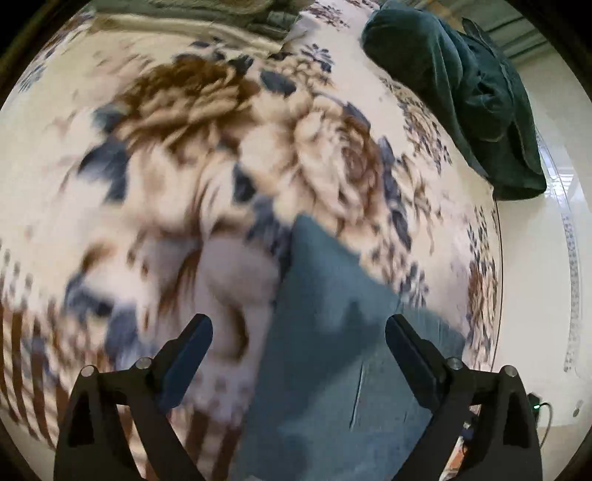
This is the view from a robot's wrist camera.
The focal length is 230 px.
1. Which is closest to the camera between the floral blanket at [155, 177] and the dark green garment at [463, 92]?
floral blanket
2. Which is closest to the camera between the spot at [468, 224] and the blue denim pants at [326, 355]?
blue denim pants at [326, 355]
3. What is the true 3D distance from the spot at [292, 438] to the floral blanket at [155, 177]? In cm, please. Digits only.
22.7
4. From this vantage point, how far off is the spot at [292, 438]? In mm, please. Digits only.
137
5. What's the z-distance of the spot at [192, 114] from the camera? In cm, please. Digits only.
15.2
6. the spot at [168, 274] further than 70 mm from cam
Yes.
